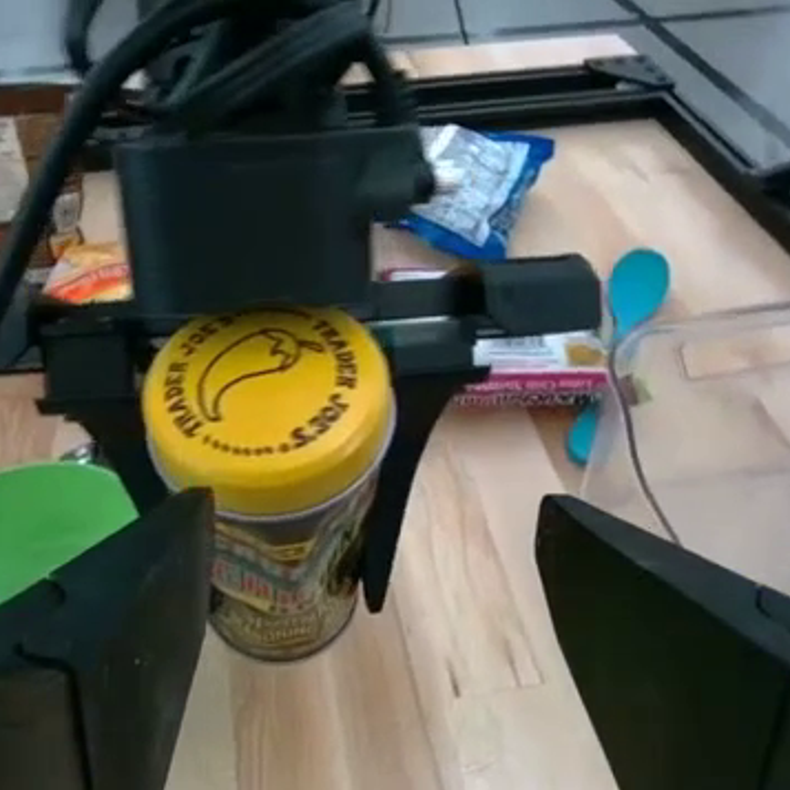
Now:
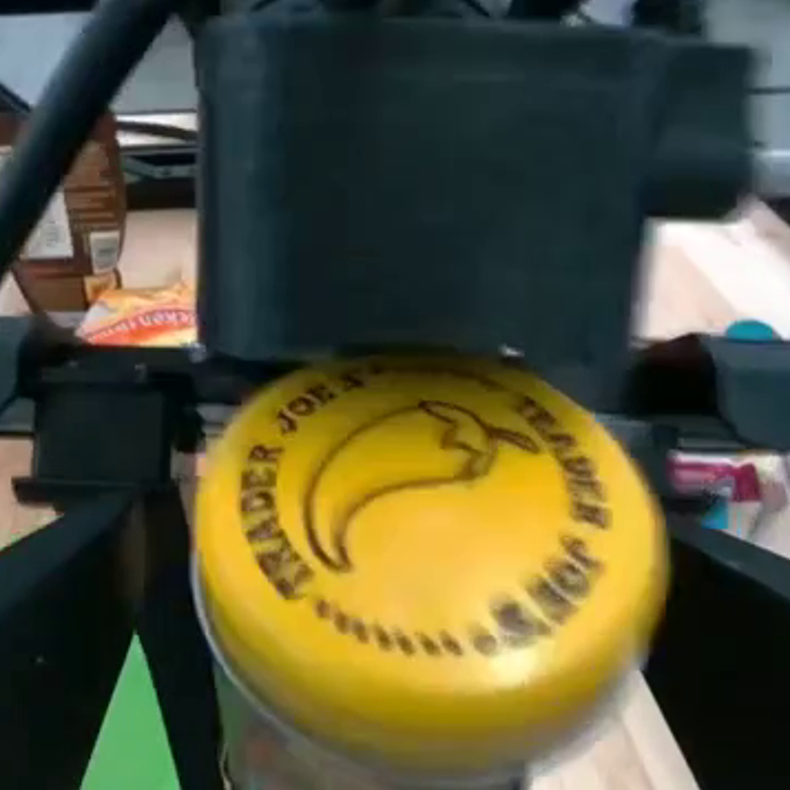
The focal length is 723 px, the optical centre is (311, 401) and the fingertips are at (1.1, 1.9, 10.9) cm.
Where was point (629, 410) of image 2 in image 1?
[452, 312]
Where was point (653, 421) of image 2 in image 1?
[462, 319]
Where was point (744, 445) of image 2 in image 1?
[505, 331]
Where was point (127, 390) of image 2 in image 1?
[100, 335]
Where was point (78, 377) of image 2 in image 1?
[66, 330]
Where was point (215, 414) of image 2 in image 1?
[159, 344]
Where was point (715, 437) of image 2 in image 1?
[492, 327]
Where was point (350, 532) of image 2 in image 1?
[221, 401]
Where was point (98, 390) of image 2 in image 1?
[80, 337]
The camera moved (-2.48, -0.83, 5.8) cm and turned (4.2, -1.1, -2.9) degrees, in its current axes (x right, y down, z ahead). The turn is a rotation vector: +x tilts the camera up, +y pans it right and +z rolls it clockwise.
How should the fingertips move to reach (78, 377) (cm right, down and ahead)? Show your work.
Same point in image 1: (66, 330)
Lens distortion: small
Without the rotation = (66, 330) rotated by (-4.2, 1.1, 2.9) degrees = (85, 372)
Shift in x = 85 - 78 = 7 px, too small to triangulate
Estimated depth: about 12.6 cm
Right of the camera = (x - centre x) * depth / focal length = (78 - 311) * 12.6 / 723 = -4.1 cm
Down from the camera = (y - centre y) * depth / focal length = (377 - 401) * 12.6 / 723 = -0.4 cm
Offset = (right, down, depth) - fingertips = (-4.1, -0.4, 12.6) - (1.1, 1.9, 10.9) = (-5.2, -2.3, 1.7) cm
Would the fingertips close on that exact spot? no
